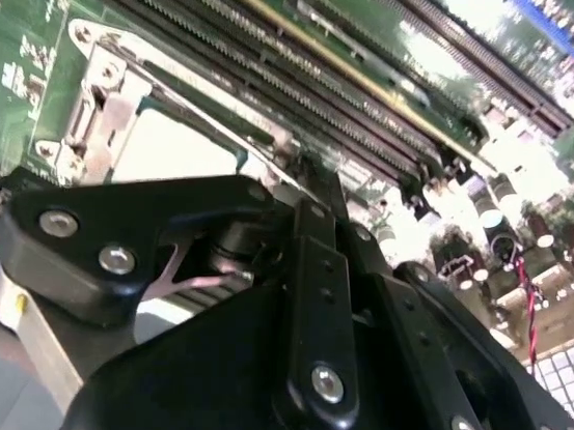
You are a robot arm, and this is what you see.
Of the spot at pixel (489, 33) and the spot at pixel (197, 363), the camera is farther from the spot at pixel (489, 33).
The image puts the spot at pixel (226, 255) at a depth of 4.4 inches.
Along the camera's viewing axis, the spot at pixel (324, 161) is 6.3 inches out.
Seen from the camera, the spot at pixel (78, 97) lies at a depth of 5.8 inches.
